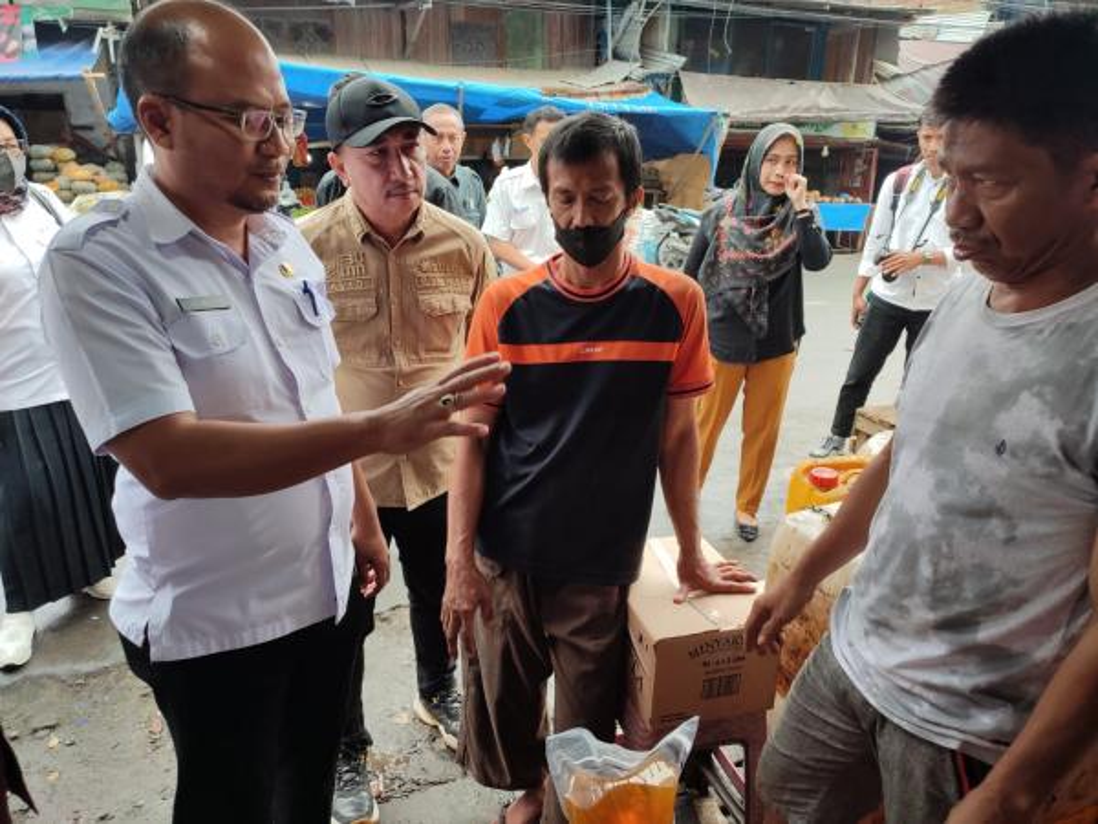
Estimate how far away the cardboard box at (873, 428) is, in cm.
313.0
